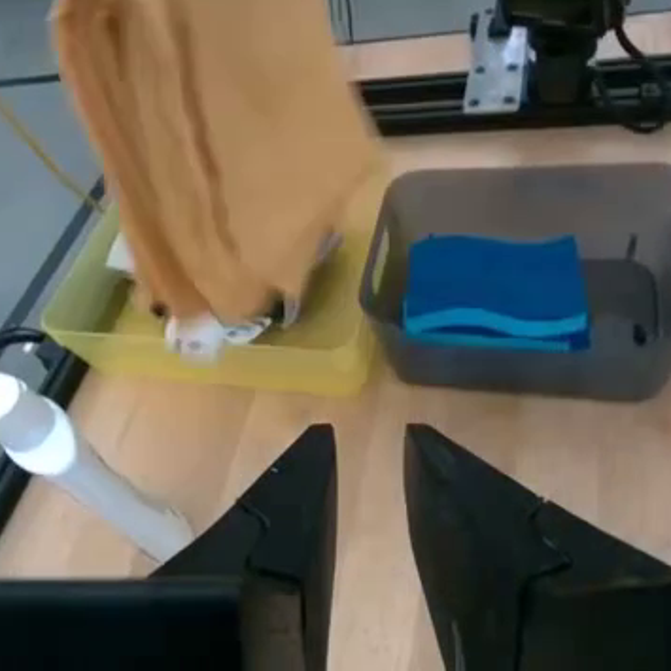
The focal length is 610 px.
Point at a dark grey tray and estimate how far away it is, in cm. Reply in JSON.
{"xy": [641, 360], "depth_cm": 34.4}
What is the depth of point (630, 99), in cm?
53.4
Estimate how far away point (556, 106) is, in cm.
55.2
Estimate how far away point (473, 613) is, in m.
0.072
